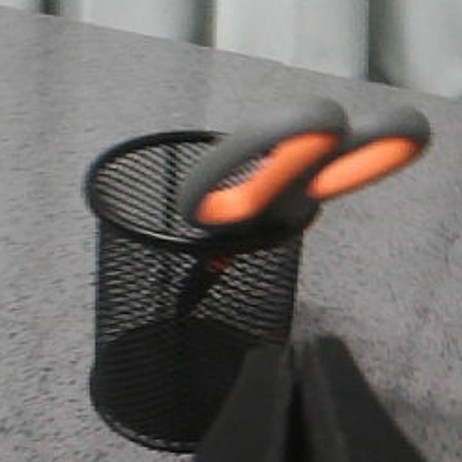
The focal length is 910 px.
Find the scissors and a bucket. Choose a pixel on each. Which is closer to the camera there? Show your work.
Scissors: pixel (298, 167), depth ~ 27.5 cm
Bucket: pixel (195, 288), depth ~ 31.9 cm
Compare the depths: 27.5 < 31.9
Answer: scissors
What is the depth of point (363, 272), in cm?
48.1
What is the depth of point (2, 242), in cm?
46.6
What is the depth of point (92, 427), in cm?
35.8
